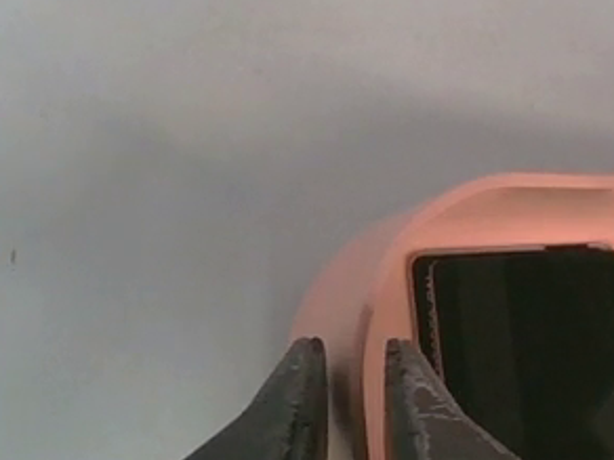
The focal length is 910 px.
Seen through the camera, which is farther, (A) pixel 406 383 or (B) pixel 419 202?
(B) pixel 419 202

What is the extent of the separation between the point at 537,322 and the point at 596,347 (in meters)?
0.02

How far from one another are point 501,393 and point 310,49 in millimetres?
86

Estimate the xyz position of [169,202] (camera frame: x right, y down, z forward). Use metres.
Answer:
(-0.027, -0.005, 0.183)

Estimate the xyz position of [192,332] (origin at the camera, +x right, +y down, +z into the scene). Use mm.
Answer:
(-22, 20, 180)

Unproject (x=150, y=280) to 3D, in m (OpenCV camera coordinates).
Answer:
(-0.030, 0.010, 0.178)

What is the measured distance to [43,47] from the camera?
17.8 cm

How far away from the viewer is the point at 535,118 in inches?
8.69

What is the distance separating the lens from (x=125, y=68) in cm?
18.4

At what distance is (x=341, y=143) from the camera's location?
19.9cm

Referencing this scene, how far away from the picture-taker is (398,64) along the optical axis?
208 millimetres

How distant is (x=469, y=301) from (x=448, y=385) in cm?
1.9

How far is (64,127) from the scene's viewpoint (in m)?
0.18

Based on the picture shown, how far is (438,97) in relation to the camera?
0.692 feet

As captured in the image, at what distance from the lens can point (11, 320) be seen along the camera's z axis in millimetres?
168

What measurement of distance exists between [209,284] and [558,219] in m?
0.08

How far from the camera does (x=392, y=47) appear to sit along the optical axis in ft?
0.68

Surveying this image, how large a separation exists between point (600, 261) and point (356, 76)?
0.07 meters

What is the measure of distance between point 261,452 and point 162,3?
0.390 feet
